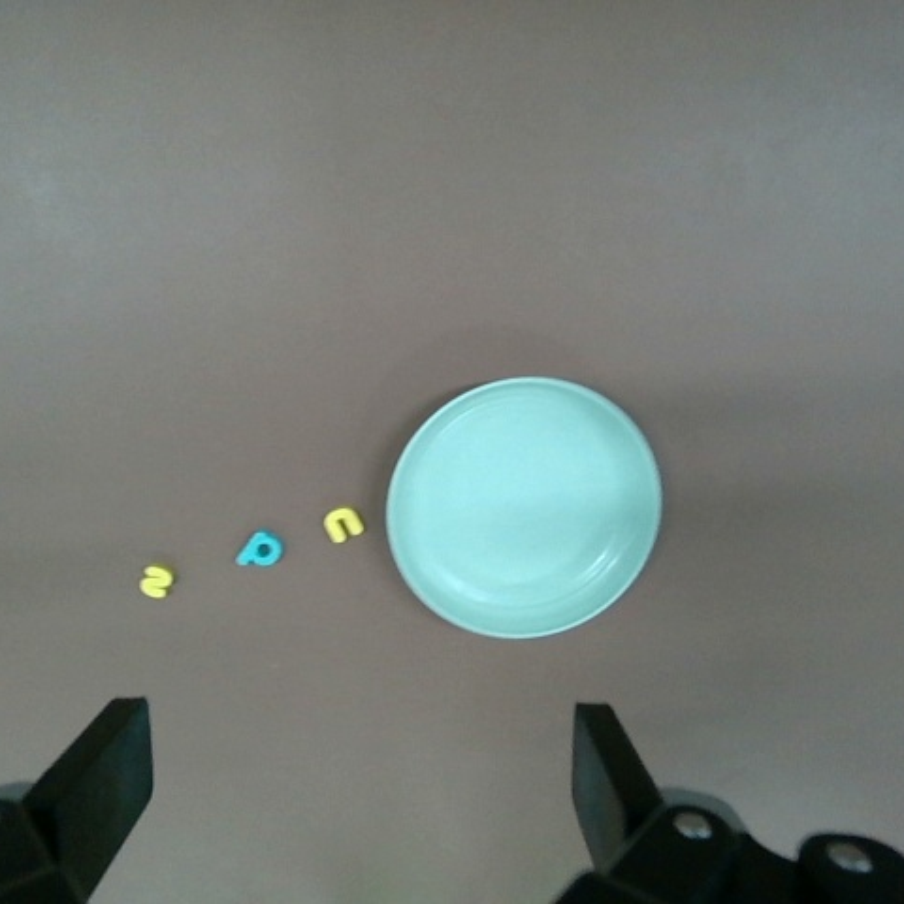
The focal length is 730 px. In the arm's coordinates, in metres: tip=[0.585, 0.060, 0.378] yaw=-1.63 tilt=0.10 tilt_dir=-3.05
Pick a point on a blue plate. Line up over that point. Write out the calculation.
Blue plate: pixel (522, 494)
Spot straight below the gripper: (389, 426)
Error right in the picture ≈ 0.099 m
Error up in the picture ≈ -0.052 m
Picture right, in the arm's axes = (cos(yaw), sin(yaw)) = (cos(-1.63), sin(-1.63)) = (-0.059, -0.998)
Picture up, in the arm's axes = (-sin(yaw), cos(yaw)) = (0.998, -0.059)
Move = error right × picture right + error up × picture up = 0.099 × (-0.059, -0.998) + (-0.052) × (0.998, -0.059) = (-0.058, -0.096) m
Goal = tip + move = (0.585, 0.060) + (-0.058, -0.096) = (0.527, -0.036) m
Length of the move = √((-0.058)² + (-0.096)²) = 0.112 m
Lined up already (within 0.02 m)? 0.112 ≥ 0.02, so no
